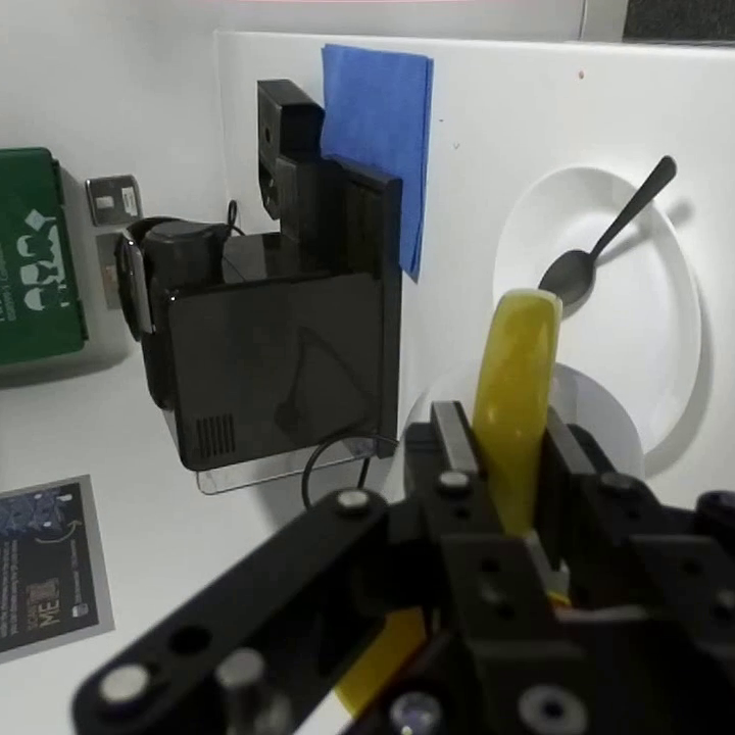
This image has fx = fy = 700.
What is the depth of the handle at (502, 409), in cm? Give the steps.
Real span ~ 1.6 cm
Edge pixels: (473, 406), (546, 415)
Apparent span = sqrt((546 - 473)**2 + (415 - 406)**2) = 74 px
Distance = focal length * real span / apparent span = 700 * 1.6 / 74 = 15.1 cm
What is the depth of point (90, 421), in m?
1.135
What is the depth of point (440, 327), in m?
0.649
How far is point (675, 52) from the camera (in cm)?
36.7
